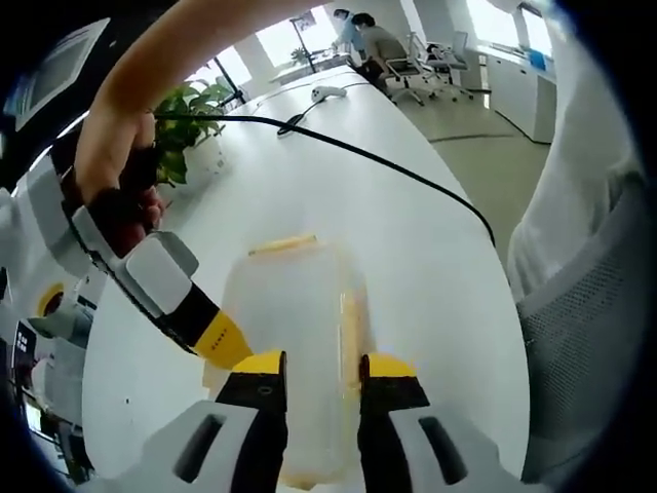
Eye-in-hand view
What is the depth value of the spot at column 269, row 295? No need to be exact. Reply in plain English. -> The camera is 24cm from the spot at column 269, row 295.
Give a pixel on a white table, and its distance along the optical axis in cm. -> column 411, row 236, 22cm
